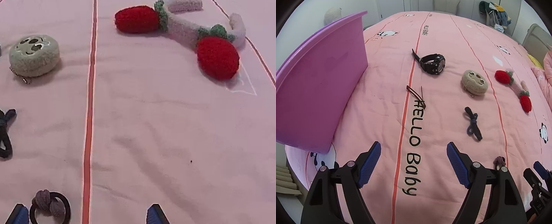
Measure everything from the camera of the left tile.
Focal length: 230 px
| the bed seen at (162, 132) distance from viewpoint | 228 millimetres |
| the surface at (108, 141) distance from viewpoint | 222 millimetres |
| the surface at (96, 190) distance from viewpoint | 190 millimetres |
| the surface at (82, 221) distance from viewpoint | 170 millimetres |
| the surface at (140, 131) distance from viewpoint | 229 millimetres |
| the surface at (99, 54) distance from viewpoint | 310 millimetres |
